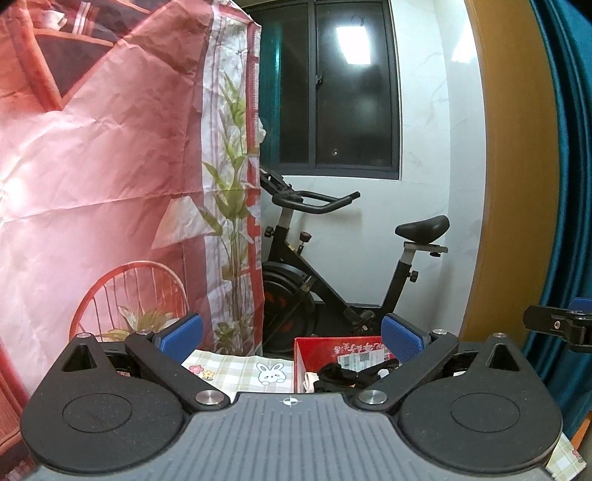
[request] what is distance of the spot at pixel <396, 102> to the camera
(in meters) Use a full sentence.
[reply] Looking through the camera, the spot at pixel <396, 102> is about 1.310 meters away.
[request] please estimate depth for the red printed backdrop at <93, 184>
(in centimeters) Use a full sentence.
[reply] Seen from the camera, the red printed backdrop at <93, 184> lies at a depth of 42.7 centimeters.
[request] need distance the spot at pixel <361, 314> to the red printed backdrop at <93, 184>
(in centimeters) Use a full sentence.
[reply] Measured in 3D, the distance from the spot at pixel <361, 314> to the red printed backdrop at <93, 184> is 107.0 centimeters.
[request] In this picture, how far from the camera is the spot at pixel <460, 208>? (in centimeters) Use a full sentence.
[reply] The camera is separated from the spot at pixel <460, 208> by 110.7 centimeters.
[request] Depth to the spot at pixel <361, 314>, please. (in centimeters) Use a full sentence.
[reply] Along the camera's viewing axis, the spot at pixel <361, 314> is 114.1 centimeters out.
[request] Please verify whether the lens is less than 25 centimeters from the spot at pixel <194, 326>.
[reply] Yes.
